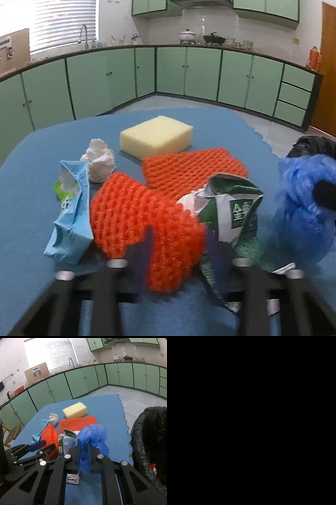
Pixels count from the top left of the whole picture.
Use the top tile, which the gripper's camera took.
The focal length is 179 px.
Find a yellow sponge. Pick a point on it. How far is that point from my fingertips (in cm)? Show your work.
Where the fingertips would meet: at (179, 229), depth ≈ 13.1 cm
Yellow sponge: at (156, 137), depth ≈ 24.3 cm
Ahead = object depth - fingertip depth = 24.3 - 13.1 = 11.2 cm
Right of the fingertips ≈ -3.3 cm
Down from the fingertips ≈ -9.8 cm
Straight-line distance = sqrt(ahead^2 + right^2 + down^2) = sqrt(11.2^2 + (-3.3)^2 + (-9.8)^2) = 15.2 cm
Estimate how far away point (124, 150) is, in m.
0.27
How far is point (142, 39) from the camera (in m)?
2.16
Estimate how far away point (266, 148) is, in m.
0.30
